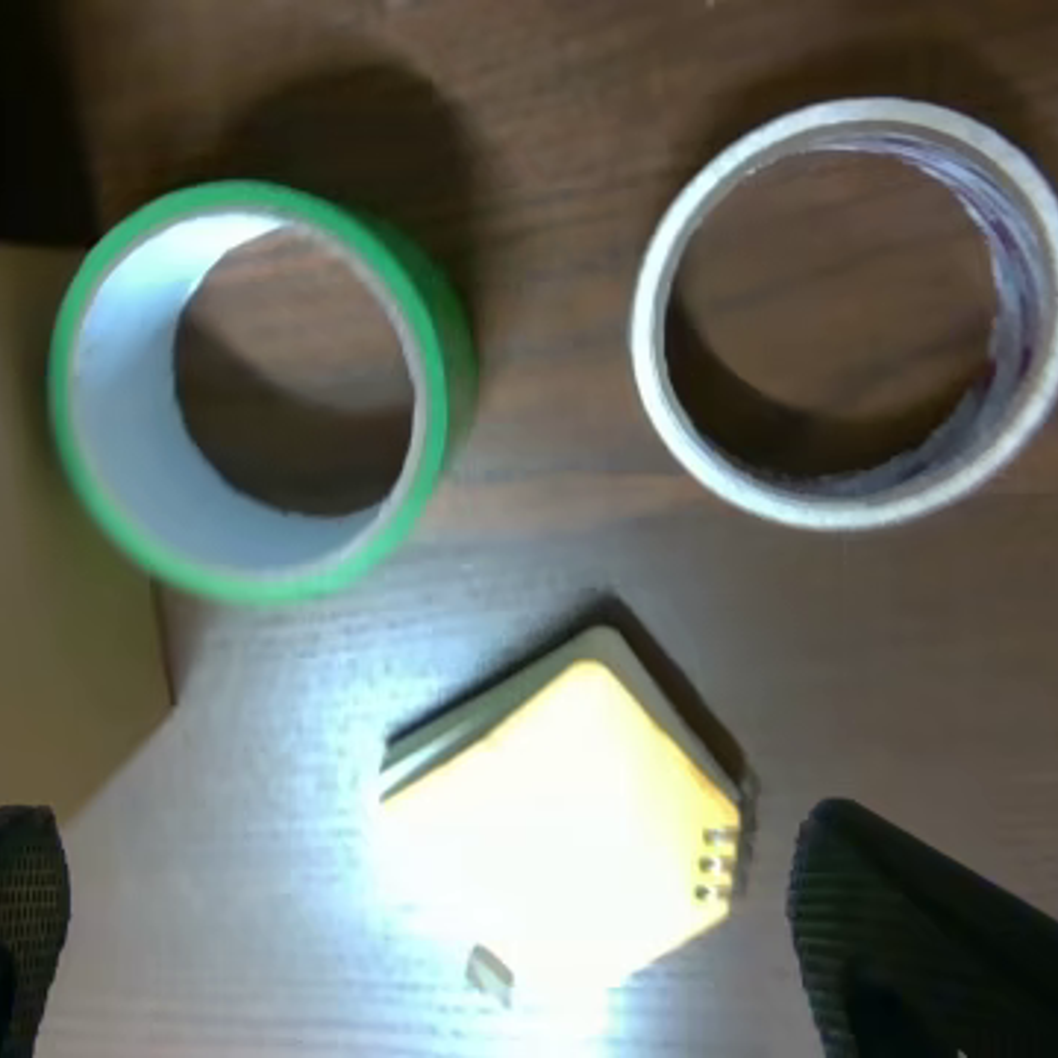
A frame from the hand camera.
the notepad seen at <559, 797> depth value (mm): 244
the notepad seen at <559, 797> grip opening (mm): 84
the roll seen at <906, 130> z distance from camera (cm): 19.4
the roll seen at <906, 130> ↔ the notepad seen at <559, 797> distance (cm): 17.1
